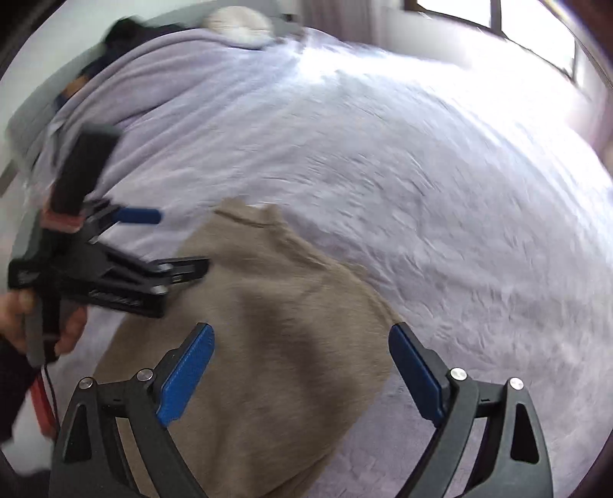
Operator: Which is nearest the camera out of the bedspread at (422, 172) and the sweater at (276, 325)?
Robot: the sweater
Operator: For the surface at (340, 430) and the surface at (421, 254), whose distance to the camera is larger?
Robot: the surface at (421, 254)
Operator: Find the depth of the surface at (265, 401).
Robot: 147 millimetres
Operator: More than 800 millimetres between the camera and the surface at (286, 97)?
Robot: no
